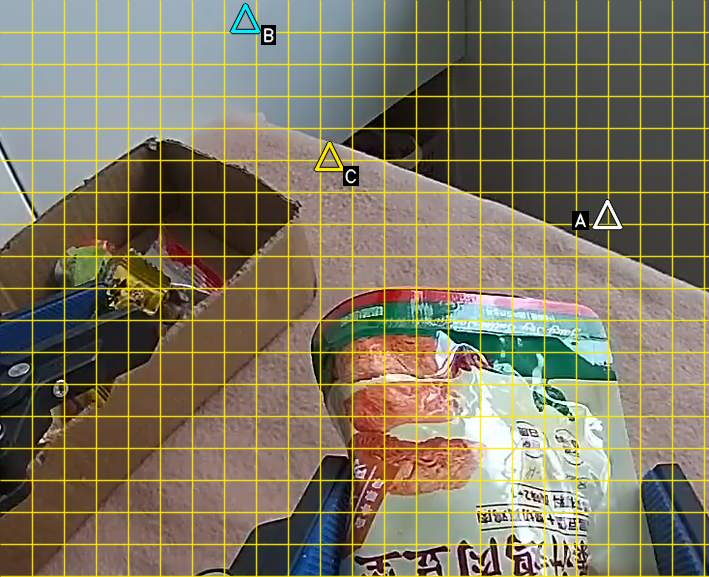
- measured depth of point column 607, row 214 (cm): 80.7
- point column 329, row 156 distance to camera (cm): 43.9
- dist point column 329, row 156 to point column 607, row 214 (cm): 53.2
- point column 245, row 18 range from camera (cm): 50.6
